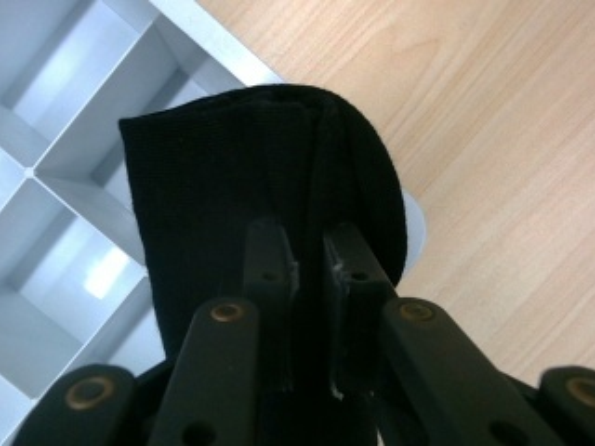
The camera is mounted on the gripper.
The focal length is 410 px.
pixel <528, 225> or the folded black sock at <238, 175> farther away - pixel <528, 225>
pixel <250, 327> depth estimate - 6.7cm
pixel <71, 303> distance to camera - 20.2cm
